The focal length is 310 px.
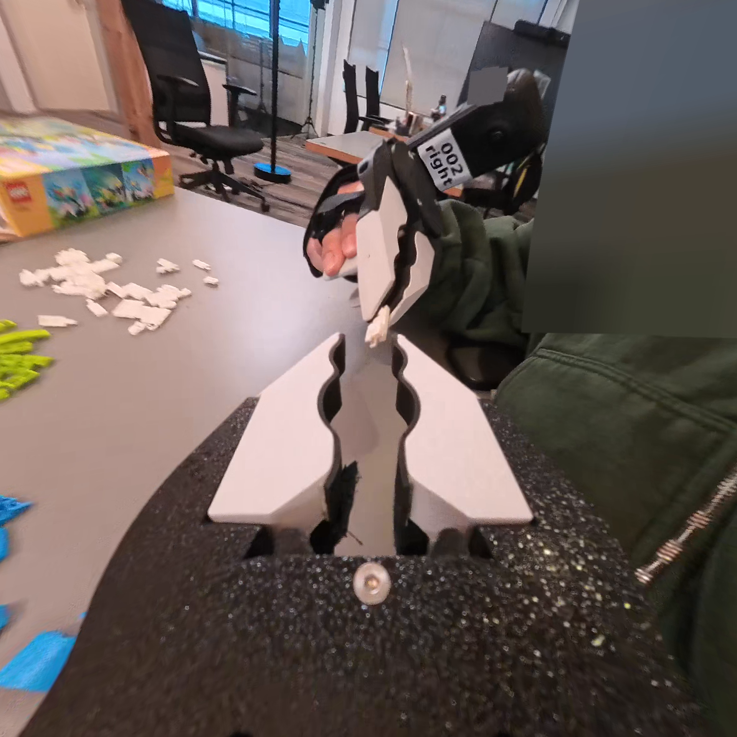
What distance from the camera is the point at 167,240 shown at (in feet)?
1.35

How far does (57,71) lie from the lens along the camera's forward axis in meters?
3.12

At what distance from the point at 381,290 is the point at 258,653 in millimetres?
147

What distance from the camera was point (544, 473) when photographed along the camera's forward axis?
0.238ft

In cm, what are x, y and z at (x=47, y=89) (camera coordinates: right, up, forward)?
(-321.2, 278.6, 308.9)

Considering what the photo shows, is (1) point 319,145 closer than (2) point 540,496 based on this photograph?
No

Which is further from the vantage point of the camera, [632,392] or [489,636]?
[632,392]

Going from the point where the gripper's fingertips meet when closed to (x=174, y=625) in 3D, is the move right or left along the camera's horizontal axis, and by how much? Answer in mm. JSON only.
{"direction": "left", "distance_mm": 28}

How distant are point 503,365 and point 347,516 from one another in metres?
0.23

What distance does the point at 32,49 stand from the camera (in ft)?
9.49

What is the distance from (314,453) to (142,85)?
12.919 feet

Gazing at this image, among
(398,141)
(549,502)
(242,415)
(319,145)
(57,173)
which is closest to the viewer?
(549,502)

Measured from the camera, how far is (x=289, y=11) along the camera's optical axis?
4.62m

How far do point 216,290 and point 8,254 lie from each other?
7.89 inches

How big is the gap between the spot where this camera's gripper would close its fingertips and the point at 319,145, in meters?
1.59

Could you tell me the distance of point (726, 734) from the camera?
0.12 metres

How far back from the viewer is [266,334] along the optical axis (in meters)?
0.32

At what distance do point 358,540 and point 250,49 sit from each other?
632.6cm

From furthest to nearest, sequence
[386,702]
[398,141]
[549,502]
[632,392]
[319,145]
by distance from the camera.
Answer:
[319,145], [398,141], [632,392], [549,502], [386,702]

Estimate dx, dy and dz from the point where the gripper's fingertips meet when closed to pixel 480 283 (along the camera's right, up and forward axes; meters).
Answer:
(0.118, 0.075, 0.175)

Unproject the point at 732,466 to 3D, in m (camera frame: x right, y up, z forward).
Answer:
(0.174, -0.047, 0.147)

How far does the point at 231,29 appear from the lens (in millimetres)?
4174

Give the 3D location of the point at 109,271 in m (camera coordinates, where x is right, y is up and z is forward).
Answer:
(-0.281, 0.105, 0.335)

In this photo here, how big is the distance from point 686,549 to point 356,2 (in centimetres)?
704.1

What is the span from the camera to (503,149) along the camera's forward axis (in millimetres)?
206

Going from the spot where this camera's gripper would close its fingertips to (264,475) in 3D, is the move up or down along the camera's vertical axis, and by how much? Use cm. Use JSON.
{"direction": "down", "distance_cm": 4.0}

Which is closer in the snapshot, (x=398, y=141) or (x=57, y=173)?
(x=398, y=141)
